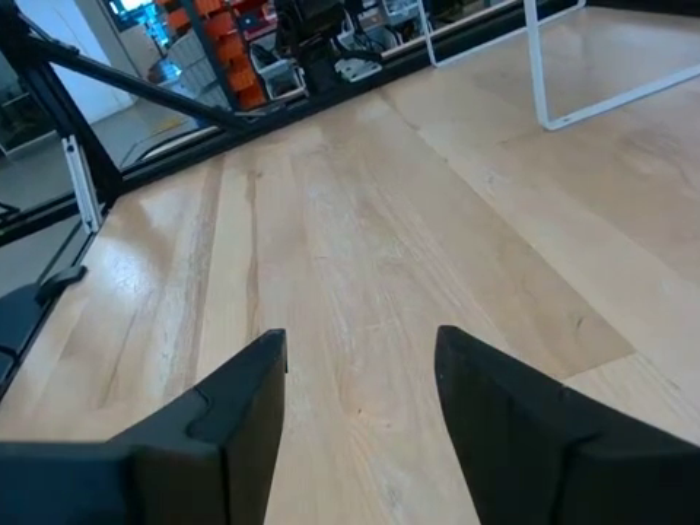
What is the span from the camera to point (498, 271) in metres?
0.300

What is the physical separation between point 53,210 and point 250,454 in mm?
794

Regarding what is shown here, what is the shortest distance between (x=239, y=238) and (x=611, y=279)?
314 millimetres

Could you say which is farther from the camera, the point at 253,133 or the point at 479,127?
the point at 253,133

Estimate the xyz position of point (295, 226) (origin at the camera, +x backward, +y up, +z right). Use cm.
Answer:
(-43.7, 3.3, -5.1)

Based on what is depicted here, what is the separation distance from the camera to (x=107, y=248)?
1.827ft

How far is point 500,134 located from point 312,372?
0.293 meters

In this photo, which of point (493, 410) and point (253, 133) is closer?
point (493, 410)

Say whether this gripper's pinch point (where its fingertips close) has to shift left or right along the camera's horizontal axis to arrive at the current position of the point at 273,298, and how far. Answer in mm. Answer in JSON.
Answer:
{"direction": "left", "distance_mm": 60}

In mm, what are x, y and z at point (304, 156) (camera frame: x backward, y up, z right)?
(-579, 129, -57)

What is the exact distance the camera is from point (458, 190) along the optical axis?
1.291ft

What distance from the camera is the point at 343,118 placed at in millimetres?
639

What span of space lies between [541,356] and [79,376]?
33.2cm

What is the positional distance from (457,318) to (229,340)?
0.158 metres

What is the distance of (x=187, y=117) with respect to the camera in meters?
0.731

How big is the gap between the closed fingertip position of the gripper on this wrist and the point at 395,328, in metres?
0.183

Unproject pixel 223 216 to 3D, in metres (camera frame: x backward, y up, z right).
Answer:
(-0.511, 0.050, -0.139)

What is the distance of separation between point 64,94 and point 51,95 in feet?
0.058

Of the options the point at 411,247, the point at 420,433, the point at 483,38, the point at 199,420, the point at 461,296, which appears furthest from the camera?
the point at 483,38

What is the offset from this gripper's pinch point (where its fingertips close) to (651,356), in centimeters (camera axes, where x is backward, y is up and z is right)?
(-11.4, -2.3, 13.4)

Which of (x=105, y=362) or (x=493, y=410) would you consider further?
(x=105, y=362)

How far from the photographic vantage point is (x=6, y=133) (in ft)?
11.815

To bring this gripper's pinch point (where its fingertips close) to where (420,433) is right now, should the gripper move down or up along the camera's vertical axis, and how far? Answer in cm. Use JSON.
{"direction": "down", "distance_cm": 6.2}

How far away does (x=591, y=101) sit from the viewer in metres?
0.440

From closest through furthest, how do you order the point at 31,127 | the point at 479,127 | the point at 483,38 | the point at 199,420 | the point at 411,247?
the point at 199,420 → the point at 411,247 → the point at 479,127 → the point at 483,38 → the point at 31,127

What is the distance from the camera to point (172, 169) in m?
0.706

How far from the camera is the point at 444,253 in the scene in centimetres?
33.4
